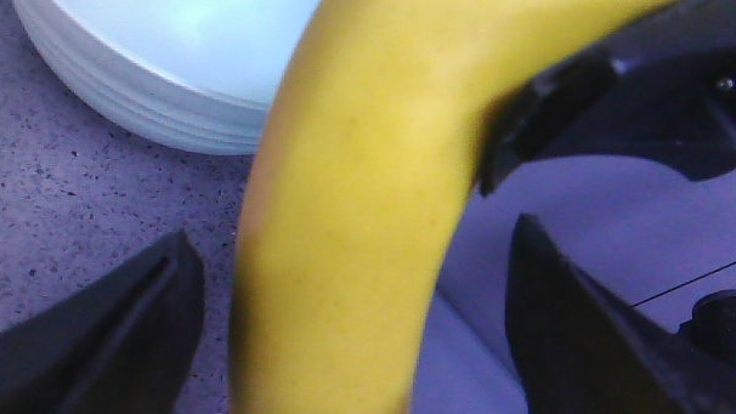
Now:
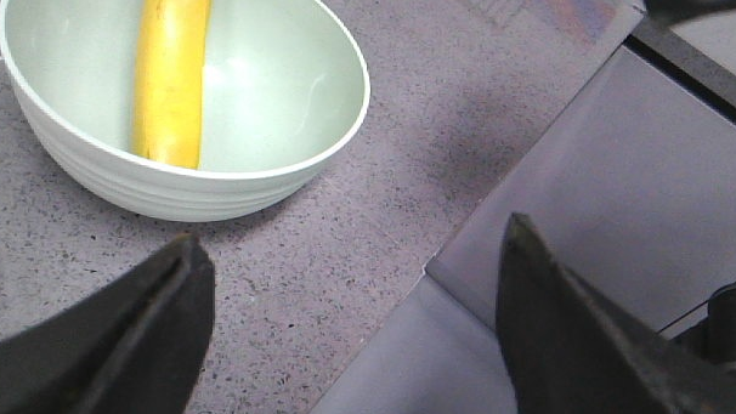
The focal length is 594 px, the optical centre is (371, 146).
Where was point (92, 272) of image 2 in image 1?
[70, 195]
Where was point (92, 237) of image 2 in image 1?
[74, 153]
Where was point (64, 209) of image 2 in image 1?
[42, 115]
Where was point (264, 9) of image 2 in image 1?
out of view
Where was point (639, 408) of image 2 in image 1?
on the gripper
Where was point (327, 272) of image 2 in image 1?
hidden
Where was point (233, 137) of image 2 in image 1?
[245, 61]
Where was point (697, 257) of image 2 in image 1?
[659, 253]
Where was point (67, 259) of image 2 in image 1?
[41, 175]
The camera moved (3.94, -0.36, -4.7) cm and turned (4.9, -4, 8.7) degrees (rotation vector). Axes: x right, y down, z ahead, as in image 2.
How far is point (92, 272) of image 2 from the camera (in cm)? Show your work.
Same point in image 1: (70, 195)
Lens distortion: small
Without the rotation = (70, 195) rotated by (-4.9, 4, -8.7) degrees = (131, 285)
Parallax in x = 131 - 92 = 39 px
Pixels from centre = 131 - 371 = -240 px
Depth = (focal length * move right - pixels from centre * move ahead) / parallax = (594 * 3.94 - (-240) * (-4.7)) / 39 = (2340.36 - 1128) / 39 = 1212.36 / 39 = 31.1 cm
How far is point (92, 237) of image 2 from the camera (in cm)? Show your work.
Same point in image 1: (74, 153)
Lens distortion: small
Without the rotation = (74, 153) rotated by (-4.9, 4, -8.7) degrees = (130, 244)
Parallax in x = 130 - 92 = 38 px
Pixels from centre = 130 - 371 = -241 px
Depth = (focal length * move right - pixels from centre * move ahead) / parallax = (594 * 3.94 - (-241) * (-4.7)) / 38 = (2340.36 - 1132.7) / 38 = 1207.66 / 38 = 31.8 cm
